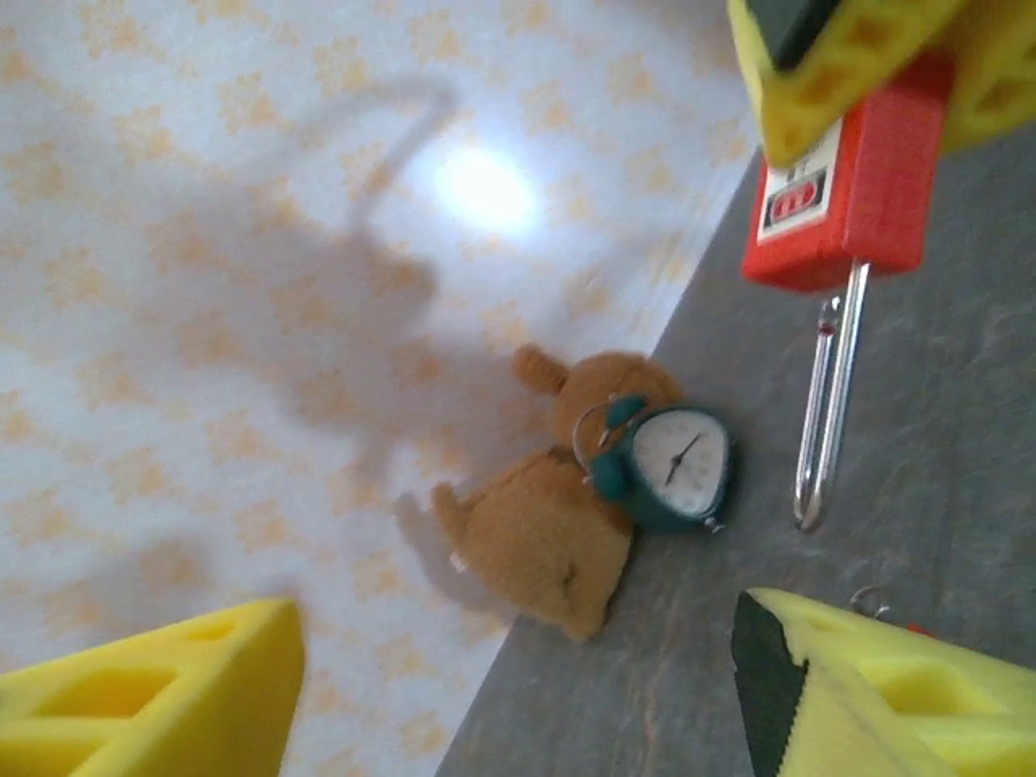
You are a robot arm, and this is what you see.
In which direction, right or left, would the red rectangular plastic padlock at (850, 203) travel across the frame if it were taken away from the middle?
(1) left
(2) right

2

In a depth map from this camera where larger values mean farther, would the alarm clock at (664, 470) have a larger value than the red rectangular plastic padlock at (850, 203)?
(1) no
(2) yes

2

